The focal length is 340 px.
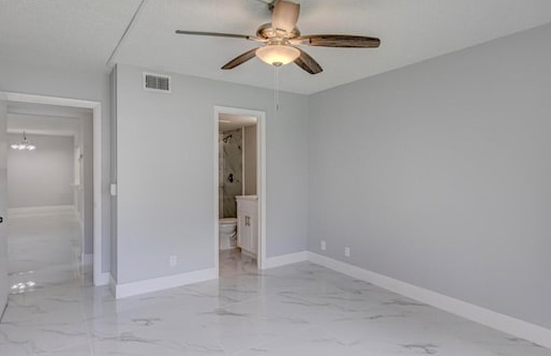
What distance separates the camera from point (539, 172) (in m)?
2.72

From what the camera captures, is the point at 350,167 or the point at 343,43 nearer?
the point at 343,43

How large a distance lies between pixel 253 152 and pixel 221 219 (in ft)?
4.54

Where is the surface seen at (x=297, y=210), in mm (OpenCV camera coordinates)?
(325, 483, 5092)

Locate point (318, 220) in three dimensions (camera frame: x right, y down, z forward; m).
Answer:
(0.63, 0.61, 4.97)

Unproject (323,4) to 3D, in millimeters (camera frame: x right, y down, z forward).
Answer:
(325, -1179, 2331)

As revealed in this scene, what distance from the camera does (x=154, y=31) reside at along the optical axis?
280cm

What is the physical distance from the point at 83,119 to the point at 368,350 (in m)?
4.90

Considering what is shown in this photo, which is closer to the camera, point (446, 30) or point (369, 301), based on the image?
point (446, 30)

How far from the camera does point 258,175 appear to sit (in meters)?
4.75

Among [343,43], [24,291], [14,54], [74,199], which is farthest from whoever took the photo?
[74,199]

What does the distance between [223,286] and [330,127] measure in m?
2.51

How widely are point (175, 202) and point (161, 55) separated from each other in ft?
5.40

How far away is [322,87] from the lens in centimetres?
464

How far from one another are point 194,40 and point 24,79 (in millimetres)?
2033

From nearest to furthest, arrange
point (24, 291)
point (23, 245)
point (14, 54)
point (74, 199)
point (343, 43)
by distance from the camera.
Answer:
point (343, 43) < point (14, 54) < point (24, 291) < point (23, 245) < point (74, 199)

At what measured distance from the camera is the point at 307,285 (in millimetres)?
4092

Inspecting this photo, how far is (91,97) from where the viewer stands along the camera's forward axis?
13.0 feet

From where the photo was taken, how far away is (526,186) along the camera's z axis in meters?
2.80

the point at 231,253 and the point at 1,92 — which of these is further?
the point at 231,253

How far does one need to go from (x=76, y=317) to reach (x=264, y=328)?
177cm

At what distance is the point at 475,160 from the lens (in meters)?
3.13

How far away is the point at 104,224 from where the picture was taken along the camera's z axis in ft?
13.4
